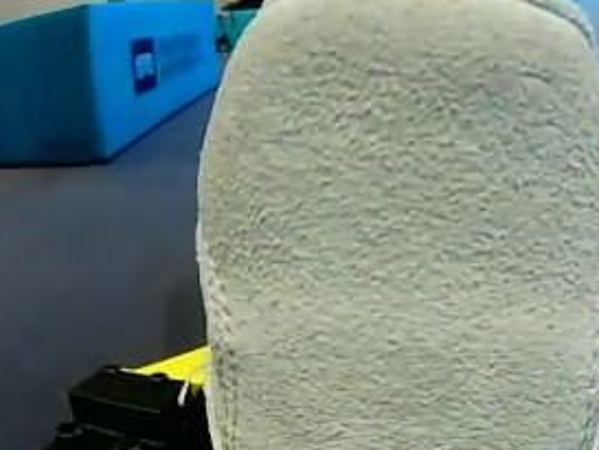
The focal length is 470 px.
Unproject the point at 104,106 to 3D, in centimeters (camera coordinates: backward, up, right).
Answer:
(-38.4, 9.9, -18.0)

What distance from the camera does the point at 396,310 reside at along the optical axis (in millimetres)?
50

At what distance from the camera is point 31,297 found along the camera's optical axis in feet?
0.694

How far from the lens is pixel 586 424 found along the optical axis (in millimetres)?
50

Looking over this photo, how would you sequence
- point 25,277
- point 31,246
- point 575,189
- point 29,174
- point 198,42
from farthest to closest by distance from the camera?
point 198,42 > point 29,174 > point 31,246 > point 25,277 > point 575,189

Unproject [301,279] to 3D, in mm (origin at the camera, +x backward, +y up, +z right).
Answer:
(-53, -6, 0)

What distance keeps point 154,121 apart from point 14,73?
0.172 metres

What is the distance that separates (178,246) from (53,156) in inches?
9.30

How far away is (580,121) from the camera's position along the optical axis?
0.147ft

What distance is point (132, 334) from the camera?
186 mm

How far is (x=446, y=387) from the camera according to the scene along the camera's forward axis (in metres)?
0.050

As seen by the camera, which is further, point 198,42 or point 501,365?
point 198,42

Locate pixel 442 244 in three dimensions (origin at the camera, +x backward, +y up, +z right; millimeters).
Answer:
(-49, -2, 15)

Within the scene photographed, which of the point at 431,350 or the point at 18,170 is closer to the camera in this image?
the point at 431,350

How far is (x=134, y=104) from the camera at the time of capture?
0.445m

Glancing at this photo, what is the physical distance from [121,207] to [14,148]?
203mm

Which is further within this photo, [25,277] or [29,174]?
[29,174]

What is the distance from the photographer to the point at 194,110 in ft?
1.830

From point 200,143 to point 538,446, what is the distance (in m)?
0.412

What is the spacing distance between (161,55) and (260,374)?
0.510 meters

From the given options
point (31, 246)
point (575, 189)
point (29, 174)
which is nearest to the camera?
point (575, 189)

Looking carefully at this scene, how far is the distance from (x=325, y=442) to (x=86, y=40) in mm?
390

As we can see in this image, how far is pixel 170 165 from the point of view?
14.78 inches
